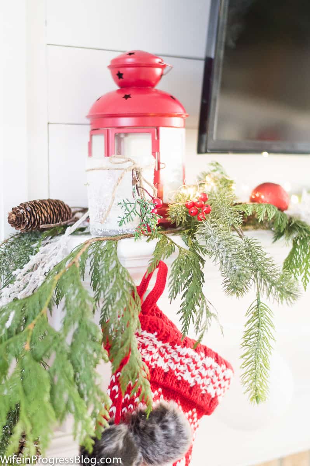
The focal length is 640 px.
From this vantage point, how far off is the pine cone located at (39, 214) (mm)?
1008 mm

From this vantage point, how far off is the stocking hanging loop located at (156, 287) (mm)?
918 mm

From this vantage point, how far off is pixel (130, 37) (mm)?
1170 mm

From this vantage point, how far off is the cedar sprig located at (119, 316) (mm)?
807 mm

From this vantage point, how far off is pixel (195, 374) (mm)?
940 mm

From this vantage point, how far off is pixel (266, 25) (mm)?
1164 mm

